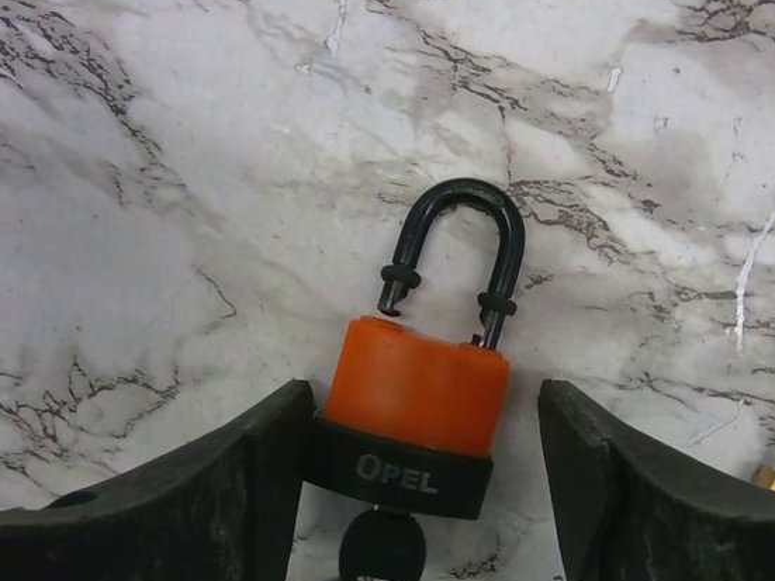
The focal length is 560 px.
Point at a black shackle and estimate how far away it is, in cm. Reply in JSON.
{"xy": [459, 190], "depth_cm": 14.4}
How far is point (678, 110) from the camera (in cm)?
14.6
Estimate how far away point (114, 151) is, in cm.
14.7
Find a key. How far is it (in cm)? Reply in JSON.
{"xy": [381, 547], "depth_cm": 14.1}
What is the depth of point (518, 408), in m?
0.154
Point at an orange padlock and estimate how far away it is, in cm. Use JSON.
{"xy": [418, 384], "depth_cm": 13.2}
